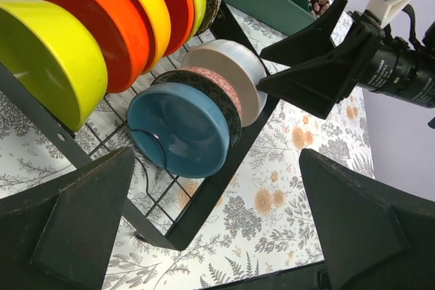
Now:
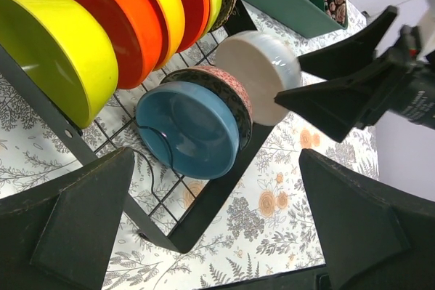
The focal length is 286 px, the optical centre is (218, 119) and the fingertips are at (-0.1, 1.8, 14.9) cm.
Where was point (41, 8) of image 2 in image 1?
[31, 15]
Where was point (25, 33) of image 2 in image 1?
[15, 42]
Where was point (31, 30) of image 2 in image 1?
[21, 37]
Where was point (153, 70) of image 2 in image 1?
[142, 73]
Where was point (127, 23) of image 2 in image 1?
[114, 28]
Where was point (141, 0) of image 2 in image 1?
[126, 6]
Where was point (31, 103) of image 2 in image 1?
[24, 110]
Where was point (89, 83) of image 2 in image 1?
[79, 86]
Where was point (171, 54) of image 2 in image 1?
[158, 57]
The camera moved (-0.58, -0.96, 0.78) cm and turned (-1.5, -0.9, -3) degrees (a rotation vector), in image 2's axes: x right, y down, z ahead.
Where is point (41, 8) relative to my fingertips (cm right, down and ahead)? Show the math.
Match in image 1: (31, 15)
Lens distortion: small
With the camera's turn undone = (31, 15) rotated by (1.5, 0.9, 3) degrees = (41, -2)
Parallax in y = -2 - 8 = -10 px
Pixels from centre = -2 - 119 = -121 px
Depth = (focal length · move down - pixels from centre · move ahead) / parallax = (286 · (-0.96) - (-121) · 0.78) / (-10) = (-274.56 - (-94.38)) / (-10) = -180.18 / (-10) = 18.0 cm
Right of the camera ≈ -11.3 cm
Down from the camera ≈ -7.2 cm
From the fingertips = (right, down, depth) - fingertips = (-11.3, -7.2, 18.0) - (-0.1, 1.8, 14.9) = (-11.2, -9.0, 3.1) cm
Between the fingers? no
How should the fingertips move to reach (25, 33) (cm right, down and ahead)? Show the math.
Match in image 1: (15, 42)
Lens distortion: small
With the camera's turn undone = (15, 42) rotated by (1.5, 0.9, 3) degrees = (25, 24)
Parallax in y = 24 - 33 = -9 px, too small to triangulate
Estimated depth ≈ 21.5 cm
Right of the camera ≈ -14.8 cm
Down from the camera ≈ -6.6 cm
From the fingertips = (right, down, depth) - fingertips = (-14.8, -6.6, 21.5) - (-0.1, 1.8, 14.9) = (-14.7, -8.4, 6.6) cm
Between the fingers? no
